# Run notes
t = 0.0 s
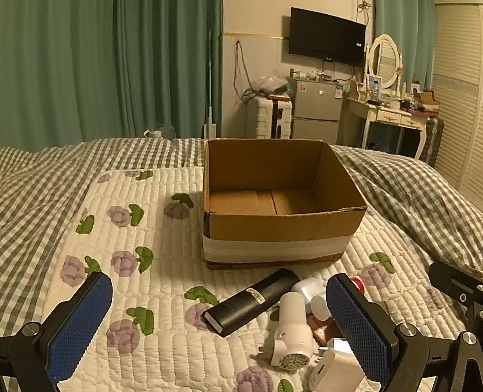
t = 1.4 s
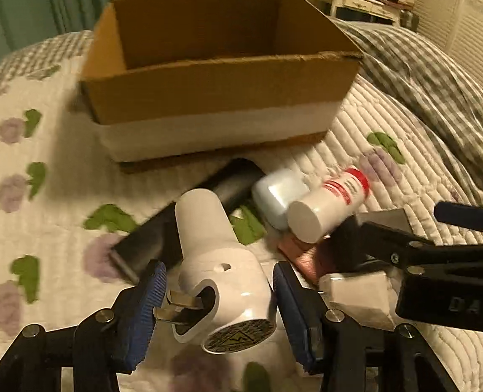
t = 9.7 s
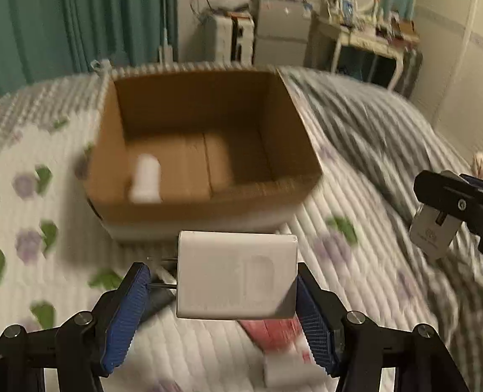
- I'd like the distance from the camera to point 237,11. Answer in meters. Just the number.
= 1.426
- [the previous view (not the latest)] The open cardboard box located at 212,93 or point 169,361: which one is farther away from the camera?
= open cardboard box located at 212,93
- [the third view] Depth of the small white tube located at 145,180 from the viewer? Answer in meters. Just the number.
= 0.293
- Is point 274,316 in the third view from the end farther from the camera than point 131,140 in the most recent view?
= no
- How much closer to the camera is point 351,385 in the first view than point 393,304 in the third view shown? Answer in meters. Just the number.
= 0.046
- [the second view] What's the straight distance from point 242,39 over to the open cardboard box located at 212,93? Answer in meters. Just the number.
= 0.205
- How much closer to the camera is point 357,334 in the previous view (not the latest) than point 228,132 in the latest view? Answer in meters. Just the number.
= 0.330
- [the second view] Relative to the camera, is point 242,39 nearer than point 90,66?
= no
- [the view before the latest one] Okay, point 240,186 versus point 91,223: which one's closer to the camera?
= point 91,223
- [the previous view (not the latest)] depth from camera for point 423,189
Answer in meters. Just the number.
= 0.223
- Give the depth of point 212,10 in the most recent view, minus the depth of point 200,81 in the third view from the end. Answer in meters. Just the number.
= -0.504
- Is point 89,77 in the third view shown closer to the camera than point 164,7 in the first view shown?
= yes
